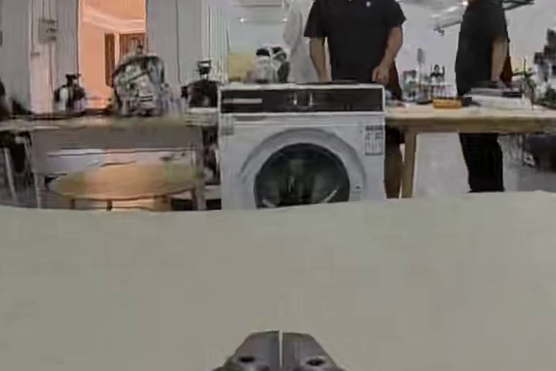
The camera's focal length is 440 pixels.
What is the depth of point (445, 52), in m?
7.90
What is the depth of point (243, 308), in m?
0.58
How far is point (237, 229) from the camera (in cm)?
91.3
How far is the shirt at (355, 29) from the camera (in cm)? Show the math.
Actual size ≈ 48.3 cm
Edges: (314, 7), (385, 46)
Apparent size = √((385 − 314)² + (46 − 7)²) = 81 px
Distance = focal length × actual size / apparent size = 440 × 48.3 / 81 = 262.4 cm
